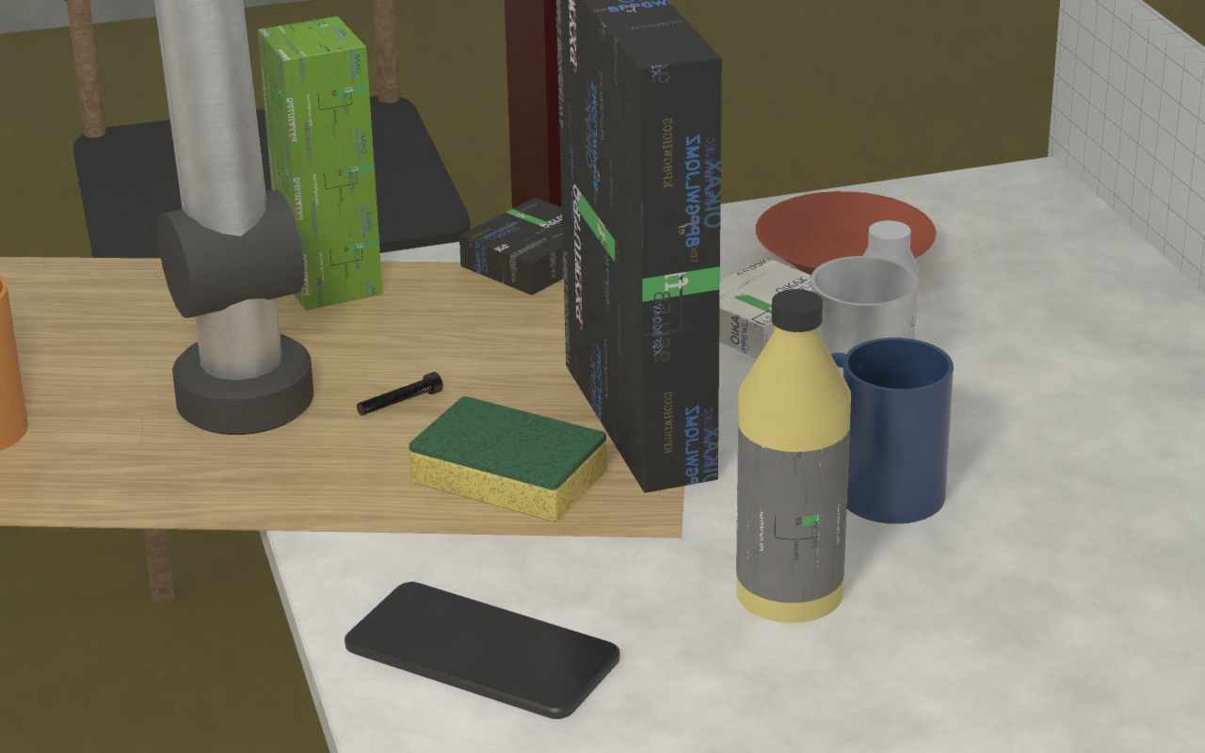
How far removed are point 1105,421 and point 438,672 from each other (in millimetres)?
540

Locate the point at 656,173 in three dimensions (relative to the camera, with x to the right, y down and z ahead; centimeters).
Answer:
(3.4, -12.7, 156.3)

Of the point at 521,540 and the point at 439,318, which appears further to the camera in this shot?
the point at 439,318

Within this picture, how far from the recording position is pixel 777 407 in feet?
4.84

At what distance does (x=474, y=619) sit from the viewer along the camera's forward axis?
1540mm

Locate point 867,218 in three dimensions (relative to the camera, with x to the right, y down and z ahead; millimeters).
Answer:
(214, -127, 2012)

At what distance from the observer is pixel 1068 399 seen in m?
1.78

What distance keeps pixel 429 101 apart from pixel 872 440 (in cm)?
287.3

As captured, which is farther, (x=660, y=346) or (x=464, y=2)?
(x=464, y=2)

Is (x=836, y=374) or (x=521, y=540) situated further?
(x=521, y=540)

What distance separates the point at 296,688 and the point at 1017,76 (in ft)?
6.88

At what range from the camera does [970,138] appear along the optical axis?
4225 mm

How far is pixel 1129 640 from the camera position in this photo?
1525 mm

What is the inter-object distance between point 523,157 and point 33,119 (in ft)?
3.88

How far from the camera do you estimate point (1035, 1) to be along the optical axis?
15.652ft

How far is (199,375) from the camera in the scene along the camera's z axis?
5.761ft

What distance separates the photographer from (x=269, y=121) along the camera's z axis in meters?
1.89
